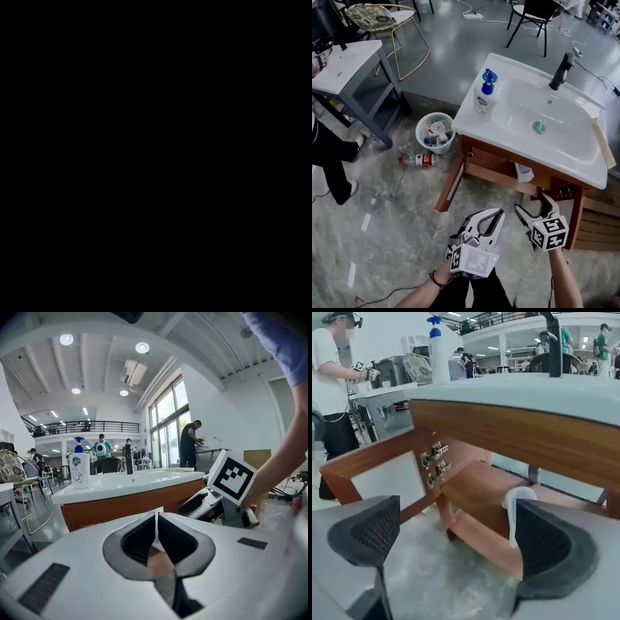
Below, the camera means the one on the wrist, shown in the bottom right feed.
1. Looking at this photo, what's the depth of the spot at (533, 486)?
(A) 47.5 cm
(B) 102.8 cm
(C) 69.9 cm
A
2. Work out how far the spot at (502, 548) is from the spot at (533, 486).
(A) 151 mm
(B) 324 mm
B
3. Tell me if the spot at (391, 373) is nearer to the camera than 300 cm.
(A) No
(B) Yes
B
